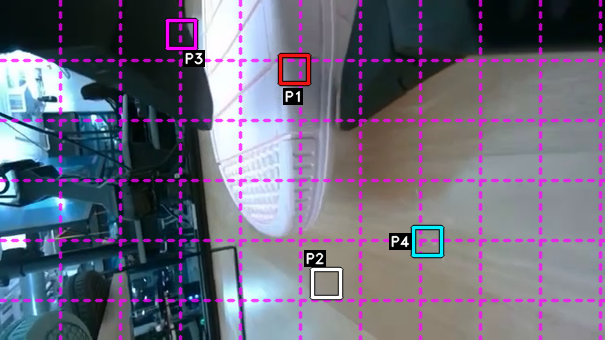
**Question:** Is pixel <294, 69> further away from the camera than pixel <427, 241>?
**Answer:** No

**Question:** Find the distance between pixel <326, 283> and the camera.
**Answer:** Roughly 173 mm

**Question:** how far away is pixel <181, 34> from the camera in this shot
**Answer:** Roughly 86 mm

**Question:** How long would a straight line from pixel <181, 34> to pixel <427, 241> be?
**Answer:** Roughly 106 mm

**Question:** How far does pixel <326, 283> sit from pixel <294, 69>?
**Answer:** Roughly 127 mm

